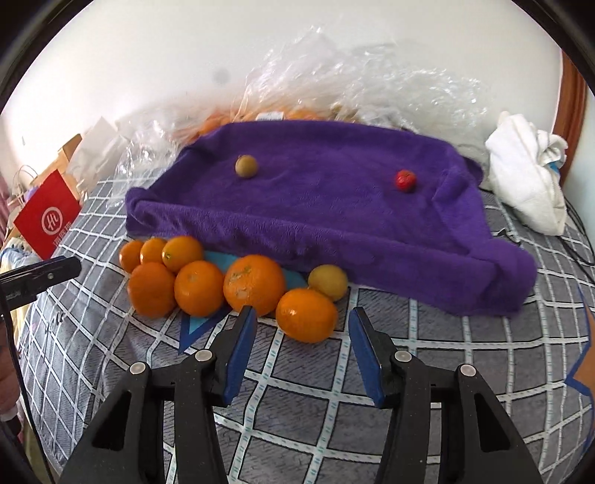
The distance of the larger orange at column 306, row 315 from the small red fruit at column 405, row 180 is about 165 millimeters.
In camera coordinates, the small red fruit at column 405, row 180 has a depth of 202 millimeters.
The larger orange at column 306, row 315 sits 124 millimeters from the camera.
A gripper closing on the larger orange at column 306, row 315 needs an opening of about 35 millimeters.
